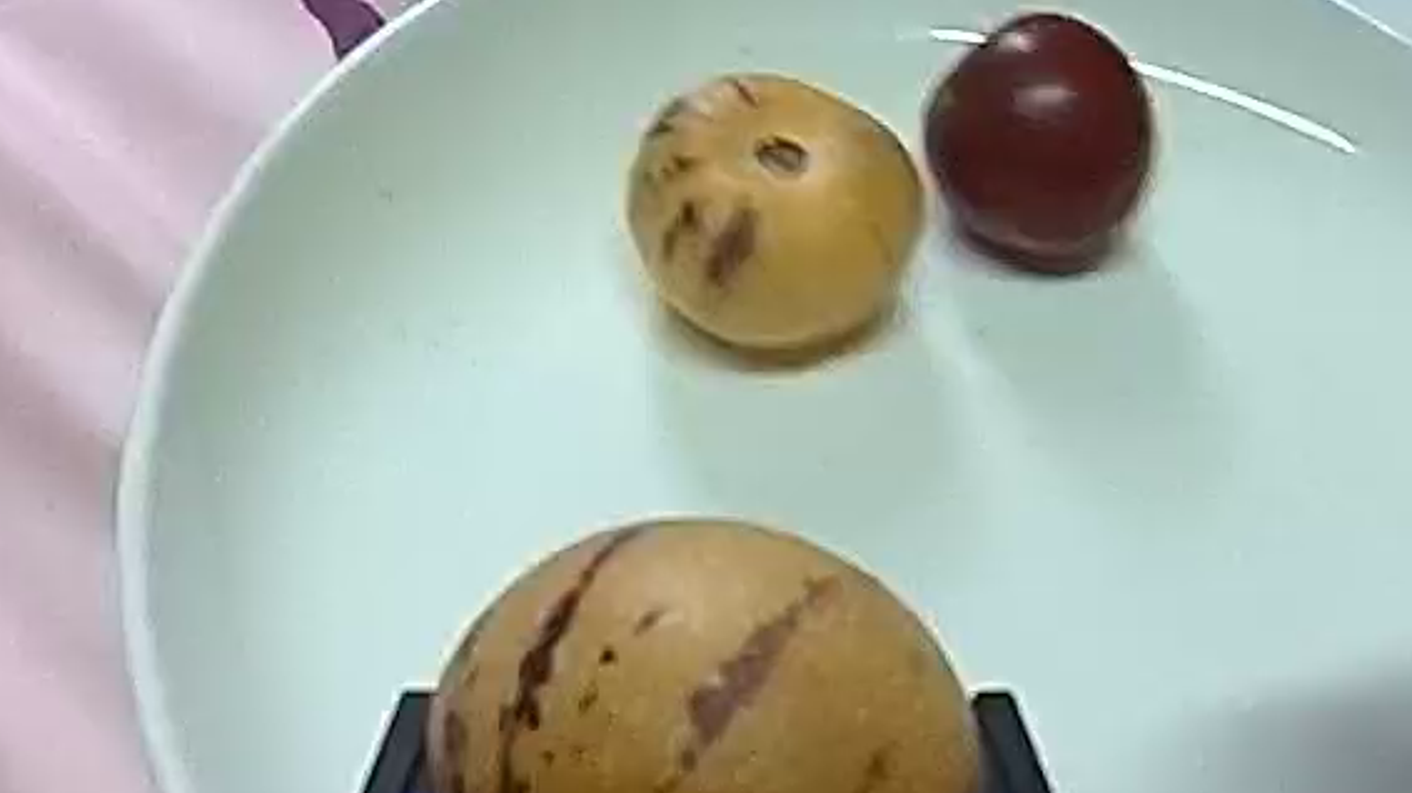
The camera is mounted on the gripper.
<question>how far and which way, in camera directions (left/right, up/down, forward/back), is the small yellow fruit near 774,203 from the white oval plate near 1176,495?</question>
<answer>Left 6.6 centimeters, then up 4.6 centimeters, then back 0.8 centimeters.</answer>
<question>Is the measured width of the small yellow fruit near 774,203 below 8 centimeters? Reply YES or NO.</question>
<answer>YES.</answer>
